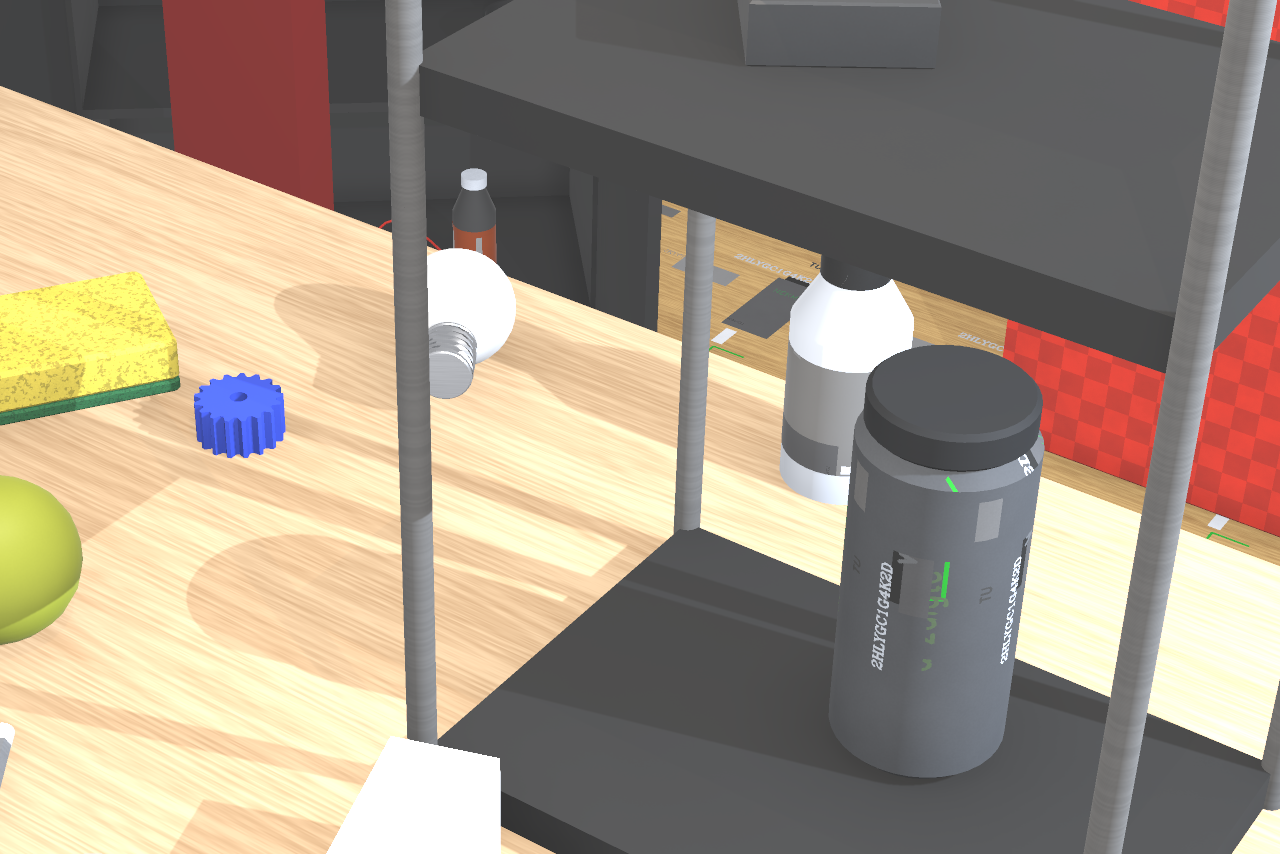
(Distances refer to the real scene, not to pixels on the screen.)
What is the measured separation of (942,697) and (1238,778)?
0.121 meters

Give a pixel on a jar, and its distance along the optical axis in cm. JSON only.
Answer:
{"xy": [935, 559], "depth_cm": 84.7}

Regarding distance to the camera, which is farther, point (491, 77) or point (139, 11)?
point (139, 11)

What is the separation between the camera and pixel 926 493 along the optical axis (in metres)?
0.833

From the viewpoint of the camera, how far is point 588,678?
95.1 centimetres

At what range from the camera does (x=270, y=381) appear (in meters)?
1.112

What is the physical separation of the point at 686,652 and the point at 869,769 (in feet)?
0.303

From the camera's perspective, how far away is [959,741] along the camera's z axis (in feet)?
2.931

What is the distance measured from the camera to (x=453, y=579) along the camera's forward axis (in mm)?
1028

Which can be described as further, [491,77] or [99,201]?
[99,201]

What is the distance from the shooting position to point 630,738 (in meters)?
0.923

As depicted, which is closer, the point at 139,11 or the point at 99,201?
the point at 99,201

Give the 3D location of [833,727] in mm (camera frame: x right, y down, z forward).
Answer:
(71, 110, 919)

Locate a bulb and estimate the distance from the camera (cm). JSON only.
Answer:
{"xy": [465, 316], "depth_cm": 112.2}

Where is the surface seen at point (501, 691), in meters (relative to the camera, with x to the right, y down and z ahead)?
(-0.052, 0.099, 0.943)

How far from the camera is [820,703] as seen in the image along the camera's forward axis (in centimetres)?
94.2

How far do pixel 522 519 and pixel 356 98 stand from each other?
1801 mm

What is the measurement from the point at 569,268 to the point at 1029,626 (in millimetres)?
2061

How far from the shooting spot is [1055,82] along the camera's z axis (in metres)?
0.760
